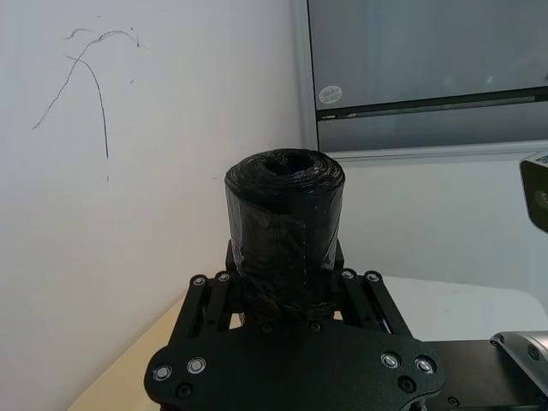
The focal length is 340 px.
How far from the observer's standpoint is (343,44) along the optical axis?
1060 mm

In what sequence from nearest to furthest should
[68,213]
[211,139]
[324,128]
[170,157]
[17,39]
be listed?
[17,39]
[68,213]
[170,157]
[211,139]
[324,128]

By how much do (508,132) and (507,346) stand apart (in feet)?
3.352

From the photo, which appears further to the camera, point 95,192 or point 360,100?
point 360,100

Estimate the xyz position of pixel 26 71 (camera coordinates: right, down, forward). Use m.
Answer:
(-0.220, -0.121, 0.298)

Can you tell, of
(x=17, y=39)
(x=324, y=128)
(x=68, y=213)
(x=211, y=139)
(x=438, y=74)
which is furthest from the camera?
(x=324, y=128)

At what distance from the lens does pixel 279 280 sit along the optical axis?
0.145 m

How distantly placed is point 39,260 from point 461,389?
355 mm

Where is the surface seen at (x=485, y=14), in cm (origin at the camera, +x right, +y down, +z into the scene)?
(59.3, -53.6, 93.3)

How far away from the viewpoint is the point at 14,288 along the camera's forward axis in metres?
0.297

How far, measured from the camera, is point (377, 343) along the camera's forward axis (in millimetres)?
121

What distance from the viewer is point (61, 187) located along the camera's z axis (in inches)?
13.19

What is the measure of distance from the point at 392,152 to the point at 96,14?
2.121 ft

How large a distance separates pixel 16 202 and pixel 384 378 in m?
0.329

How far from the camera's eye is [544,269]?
772mm

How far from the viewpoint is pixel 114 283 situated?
403mm

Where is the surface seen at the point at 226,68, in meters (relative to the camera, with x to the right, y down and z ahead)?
(-0.089, -0.261, 0.637)

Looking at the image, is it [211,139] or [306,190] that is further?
[211,139]

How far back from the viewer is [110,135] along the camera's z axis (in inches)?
15.28

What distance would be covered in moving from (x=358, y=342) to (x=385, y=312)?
2.5 cm

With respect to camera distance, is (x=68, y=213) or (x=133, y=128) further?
(x=133, y=128)

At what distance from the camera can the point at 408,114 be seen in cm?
106.5
